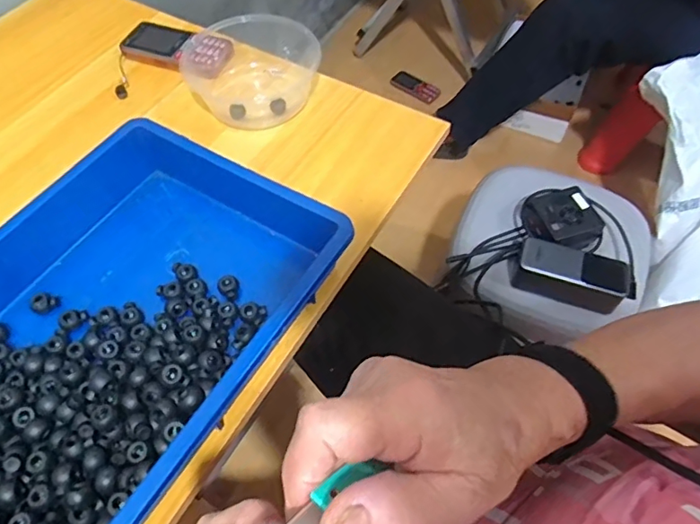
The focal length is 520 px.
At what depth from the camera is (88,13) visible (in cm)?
69.9

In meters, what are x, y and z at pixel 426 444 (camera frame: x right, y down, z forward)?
(0.031, 0.075, 0.212)

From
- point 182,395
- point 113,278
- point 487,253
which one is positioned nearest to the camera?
point 182,395

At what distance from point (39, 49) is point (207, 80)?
0.905ft

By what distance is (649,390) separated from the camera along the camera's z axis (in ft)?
0.924

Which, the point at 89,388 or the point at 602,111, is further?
the point at 602,111

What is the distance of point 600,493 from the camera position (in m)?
0.288

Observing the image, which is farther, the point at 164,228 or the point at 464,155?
the point at 464,155

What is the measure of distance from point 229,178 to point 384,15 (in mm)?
1079

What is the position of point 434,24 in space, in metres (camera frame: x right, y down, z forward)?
(0.249, -0.697, 1.515)

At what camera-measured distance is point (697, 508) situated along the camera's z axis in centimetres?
24.2

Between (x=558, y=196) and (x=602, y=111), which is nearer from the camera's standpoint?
(x=558, y=196)

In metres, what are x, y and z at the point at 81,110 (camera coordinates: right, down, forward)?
(-0.306, -0.172, 0.588)

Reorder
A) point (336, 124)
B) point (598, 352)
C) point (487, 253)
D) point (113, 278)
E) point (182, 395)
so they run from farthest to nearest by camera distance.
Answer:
point (487, 253) > point (336, 124) > point (113, 278) > point (182, 395) > point (598, 352)

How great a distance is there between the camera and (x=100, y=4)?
70.2 cm

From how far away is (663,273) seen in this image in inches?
35.00

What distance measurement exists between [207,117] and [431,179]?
68.9 centimetres

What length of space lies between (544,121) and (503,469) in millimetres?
1159

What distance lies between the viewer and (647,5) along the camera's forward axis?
81.5 centimetres

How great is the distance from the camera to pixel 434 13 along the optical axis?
4.813 ft

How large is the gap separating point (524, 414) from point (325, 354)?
12.35 inches

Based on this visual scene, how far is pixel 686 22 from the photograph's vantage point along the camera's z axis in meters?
0.810

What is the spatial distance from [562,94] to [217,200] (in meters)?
1.250
